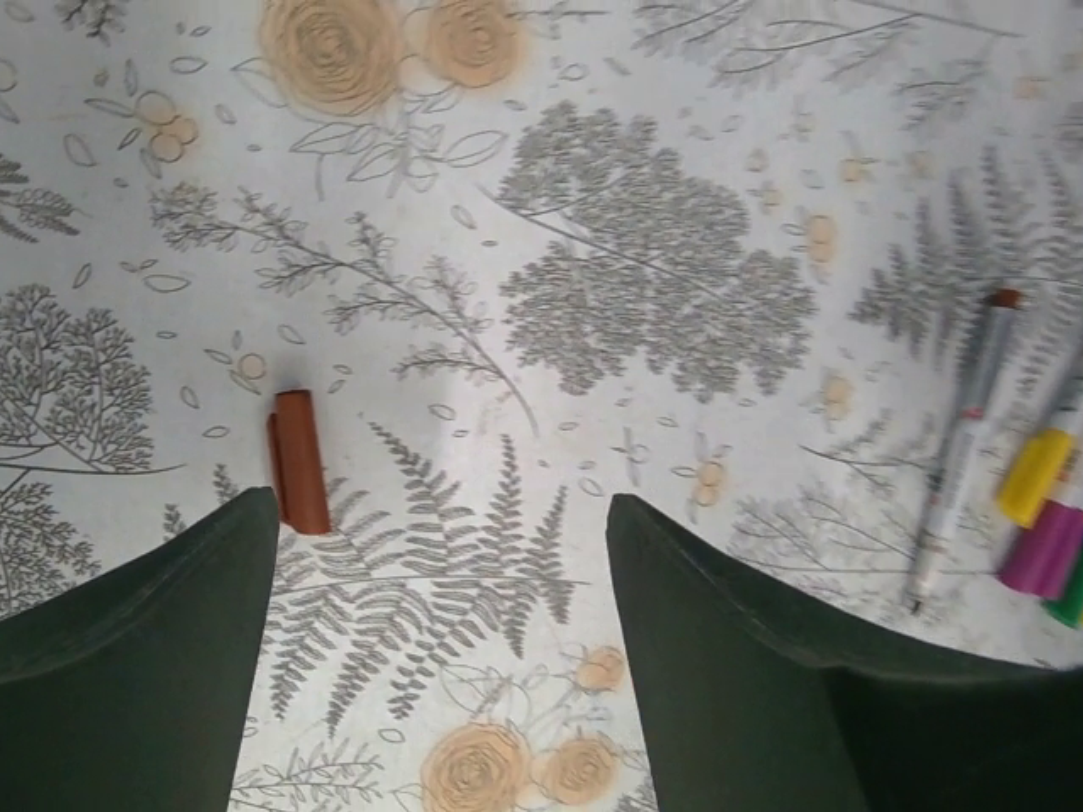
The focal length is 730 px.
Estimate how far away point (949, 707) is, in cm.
4.8
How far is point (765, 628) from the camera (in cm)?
8.0
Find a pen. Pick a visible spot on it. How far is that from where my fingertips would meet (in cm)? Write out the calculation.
Where the fingertips would meet: pixel (447, 506), depth ~ 14.9 cm
Pen: pixel (949, 490), depth ~ 29.1 cm
Forward = object depth - fingertip depth = 29.1 - 14.9 = 14.2 cm
Right of the fingertips ~ 20.1 cm
Down from the fingertips ~ 1.2 cm
Total distance = sqrt(forward**2 + right**2 + down**2) = sqrt(14.2**2 + 20.1**2 + 1.2**2) = 24.6 cm
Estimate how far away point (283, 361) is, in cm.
21.0
